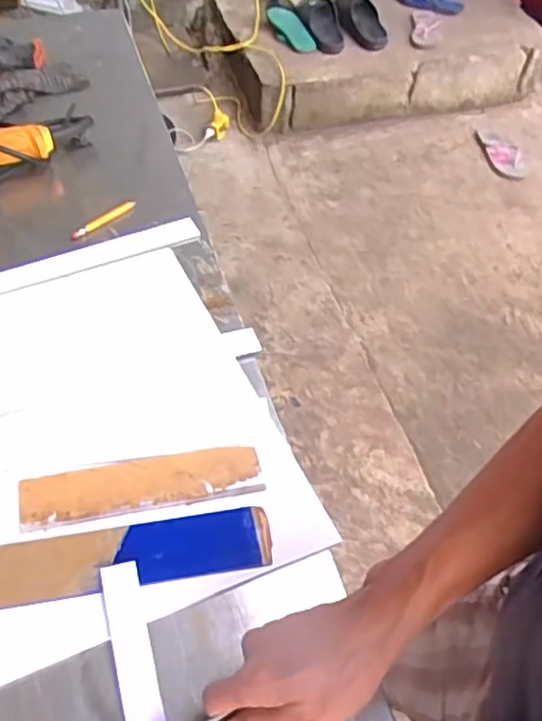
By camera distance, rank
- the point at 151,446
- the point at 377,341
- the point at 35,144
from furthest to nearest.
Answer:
the point at 377,341 > the point at 35,144 > the point at 151,446

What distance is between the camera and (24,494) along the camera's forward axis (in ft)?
1.646

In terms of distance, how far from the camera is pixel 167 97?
2281mm

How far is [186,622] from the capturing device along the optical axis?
0.460 meters

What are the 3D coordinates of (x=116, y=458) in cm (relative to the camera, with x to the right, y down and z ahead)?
(-13.2, 8.4, 53.5)

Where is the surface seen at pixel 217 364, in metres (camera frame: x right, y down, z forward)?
(-0.052, 0.006, 0.617)

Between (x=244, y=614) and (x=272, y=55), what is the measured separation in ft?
6.589

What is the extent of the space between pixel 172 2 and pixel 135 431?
2.199 metres

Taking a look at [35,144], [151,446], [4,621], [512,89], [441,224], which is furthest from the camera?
[512,89]

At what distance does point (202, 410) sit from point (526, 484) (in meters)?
0.299

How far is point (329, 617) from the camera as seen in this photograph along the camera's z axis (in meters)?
0.390

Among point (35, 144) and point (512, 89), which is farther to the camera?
point (512, 89)

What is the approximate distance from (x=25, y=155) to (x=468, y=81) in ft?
6.094

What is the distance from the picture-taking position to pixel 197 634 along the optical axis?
45.6 centimetres

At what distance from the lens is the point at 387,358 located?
164.3 cm

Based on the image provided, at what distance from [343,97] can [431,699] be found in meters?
1.981

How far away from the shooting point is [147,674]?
430mm

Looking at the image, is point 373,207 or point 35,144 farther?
point 373,207

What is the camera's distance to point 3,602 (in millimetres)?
448

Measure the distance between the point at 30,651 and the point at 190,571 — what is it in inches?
5.05

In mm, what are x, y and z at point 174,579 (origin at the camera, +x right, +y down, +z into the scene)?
(-74, 168, 474)

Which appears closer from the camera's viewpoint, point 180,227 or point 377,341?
point 180,227

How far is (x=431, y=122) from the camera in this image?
2.306 m
